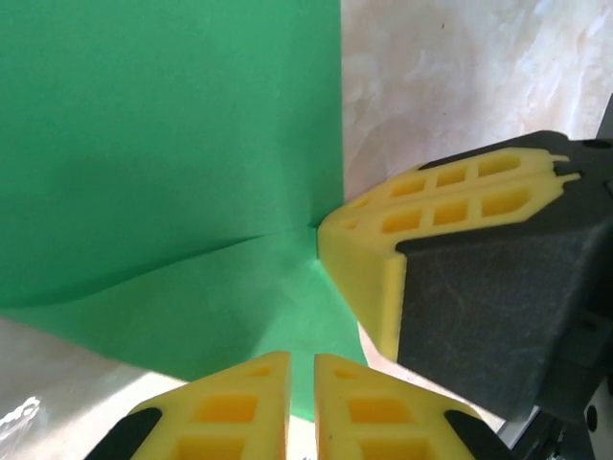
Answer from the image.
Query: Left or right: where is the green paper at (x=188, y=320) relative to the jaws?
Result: Left
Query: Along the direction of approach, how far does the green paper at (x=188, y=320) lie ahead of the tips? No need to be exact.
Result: 1 centimetre
